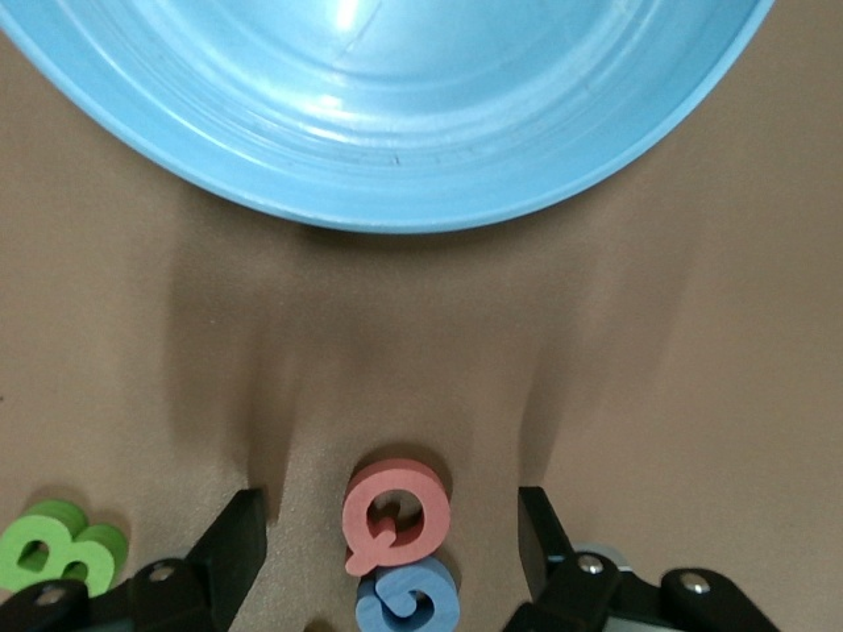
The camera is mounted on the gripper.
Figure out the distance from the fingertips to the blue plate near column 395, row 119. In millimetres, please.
About 116 mm.
